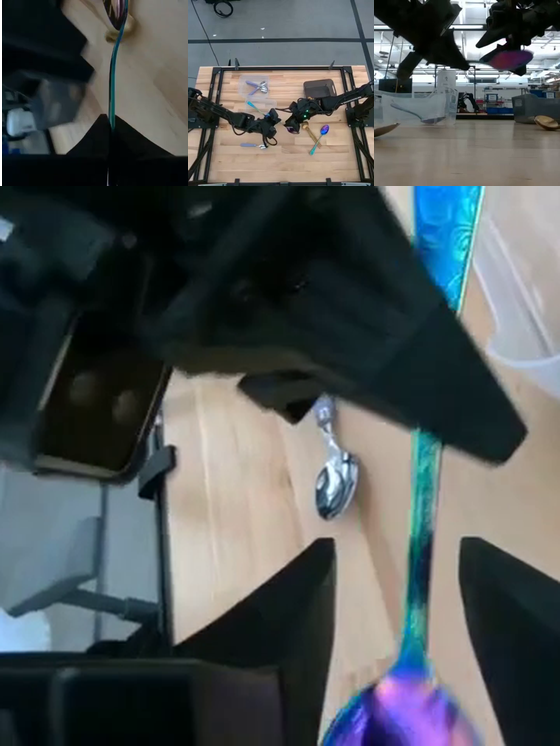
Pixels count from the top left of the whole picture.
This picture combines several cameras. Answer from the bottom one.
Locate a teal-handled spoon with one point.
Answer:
[418,482]

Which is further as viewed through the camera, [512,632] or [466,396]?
[466,396]

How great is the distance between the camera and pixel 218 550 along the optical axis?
39.4cm

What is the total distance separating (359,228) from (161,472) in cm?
40.4

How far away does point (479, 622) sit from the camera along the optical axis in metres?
0.09

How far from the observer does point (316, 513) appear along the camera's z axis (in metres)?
0.33

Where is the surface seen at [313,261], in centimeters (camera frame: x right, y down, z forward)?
(0.8, -4.8, 11.7)

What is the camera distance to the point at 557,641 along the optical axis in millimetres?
62

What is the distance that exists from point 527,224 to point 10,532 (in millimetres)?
3023

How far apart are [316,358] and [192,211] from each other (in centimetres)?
3.9

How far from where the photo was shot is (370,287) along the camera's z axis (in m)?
0.11

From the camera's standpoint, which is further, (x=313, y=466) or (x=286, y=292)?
(x=313, y=466)

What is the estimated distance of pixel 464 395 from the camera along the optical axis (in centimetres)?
11.4

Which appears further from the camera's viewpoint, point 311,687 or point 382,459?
point 382,459

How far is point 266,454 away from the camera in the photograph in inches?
15.11

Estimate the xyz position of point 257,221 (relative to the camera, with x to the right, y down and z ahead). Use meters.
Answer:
(-0.004, -0.050, 0.105)

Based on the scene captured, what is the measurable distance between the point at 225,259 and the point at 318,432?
0.795ft

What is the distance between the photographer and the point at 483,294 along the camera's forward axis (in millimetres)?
274
